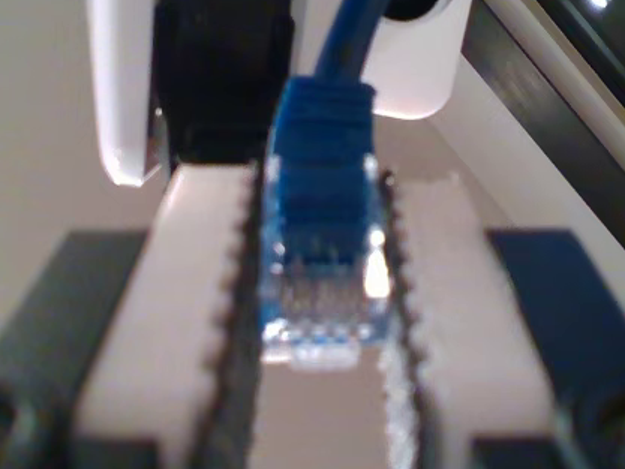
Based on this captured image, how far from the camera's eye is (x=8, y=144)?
523mm

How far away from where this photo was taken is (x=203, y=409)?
3.03 inches

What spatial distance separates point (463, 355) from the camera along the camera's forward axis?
0.083m

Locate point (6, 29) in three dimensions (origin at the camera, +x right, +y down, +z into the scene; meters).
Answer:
(-0.181, -0.122, 0.545)

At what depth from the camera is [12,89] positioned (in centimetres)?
53.5

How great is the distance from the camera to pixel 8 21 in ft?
1.792

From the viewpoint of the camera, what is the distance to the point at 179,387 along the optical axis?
0.079 metres

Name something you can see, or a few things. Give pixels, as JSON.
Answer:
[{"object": "blue cable", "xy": [321, 227]}]

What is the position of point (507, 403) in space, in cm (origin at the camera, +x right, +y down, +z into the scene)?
(1.6, 1.4, 7.7)

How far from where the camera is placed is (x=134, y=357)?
0.082 metres

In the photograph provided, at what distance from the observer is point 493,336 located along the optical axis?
0.086 meters
